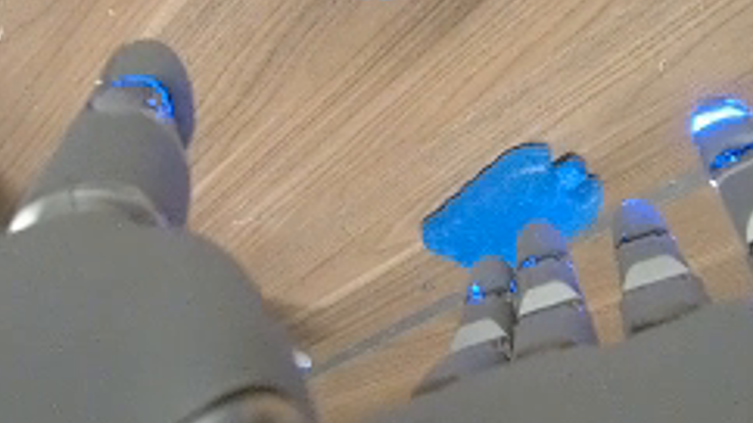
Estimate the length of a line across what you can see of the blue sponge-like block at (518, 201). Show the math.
Actual size ≈ 14.1 cm
Edges: (425, 236), (591, 174)
Size in pixels = √((591 - 425)² + (236 - 174)²) = 177 px
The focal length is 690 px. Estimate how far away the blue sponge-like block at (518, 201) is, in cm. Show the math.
Depth = focal length · actual size / size in pixels = 690 · 14.1 / 177 = 55.0 cm
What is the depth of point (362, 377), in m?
0.810
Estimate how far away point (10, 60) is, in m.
0.507
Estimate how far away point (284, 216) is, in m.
0.603
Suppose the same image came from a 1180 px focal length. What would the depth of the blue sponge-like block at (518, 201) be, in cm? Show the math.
Depth = focal length · actual size / size in pixels = 1180 · 14.1 / 177 = 94.0 cm
